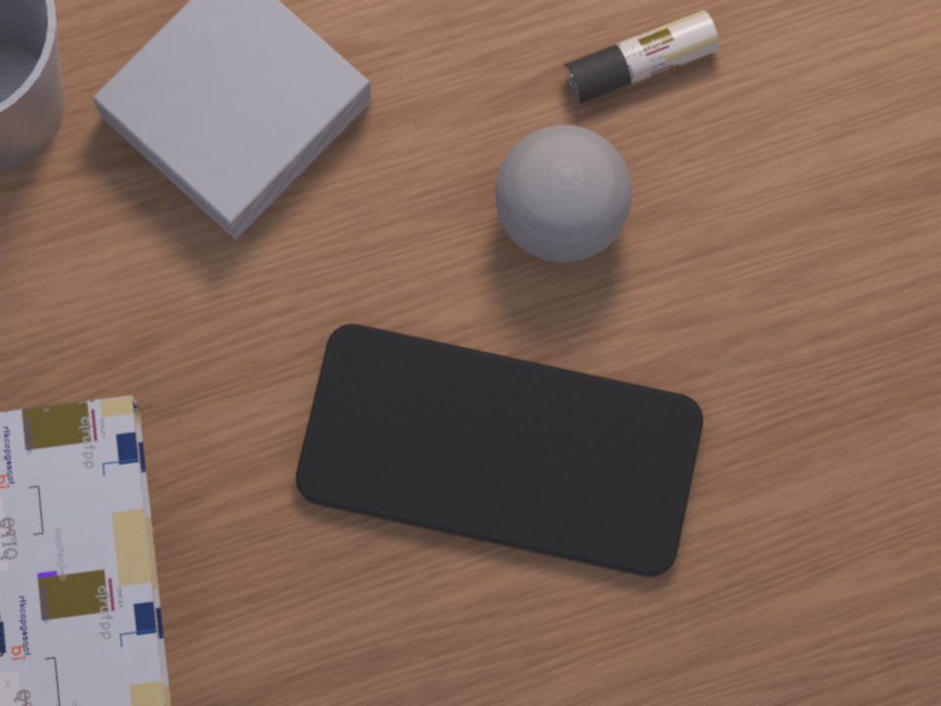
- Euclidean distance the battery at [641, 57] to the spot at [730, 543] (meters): 0.208
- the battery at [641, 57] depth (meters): 0.983
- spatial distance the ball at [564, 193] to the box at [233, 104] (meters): 0.146
